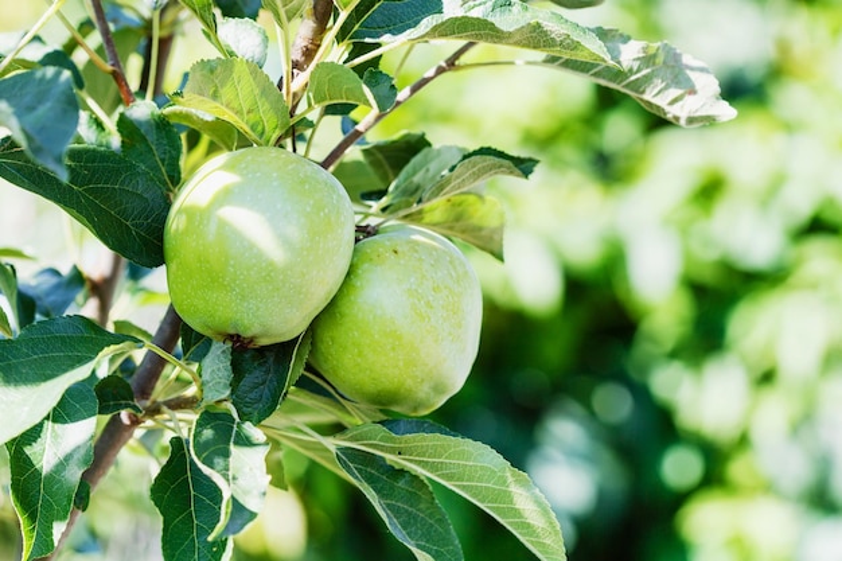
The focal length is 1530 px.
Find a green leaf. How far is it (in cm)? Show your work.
Position in the image: (655, 80)
Edge pixels: (548, 57), (736, 112)
Apparent size = sqrt((736 - 548)^2 + (112 - 57)^2) = 196 px
Physical size ≈ 8.1 cm
Distance = focal length * physical size / apparent size = 1530 * 8.1 / 196 = 63.2 cm
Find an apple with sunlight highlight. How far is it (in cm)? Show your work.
Position in the image: (257, 245)
Edge pixels: (203, 334), (310, 160)
Apparent size = sqrt((310 - 203)^2 + (334 - 160)^2) = 204 px
Physical size ≈ 7.7 cm
Distance = focal length * physical size / apparent size = 1530 * 7.7 / 204 = 57.8 cm
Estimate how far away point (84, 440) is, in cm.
56.6
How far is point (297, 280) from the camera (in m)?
0.57
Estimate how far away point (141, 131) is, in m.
0.62
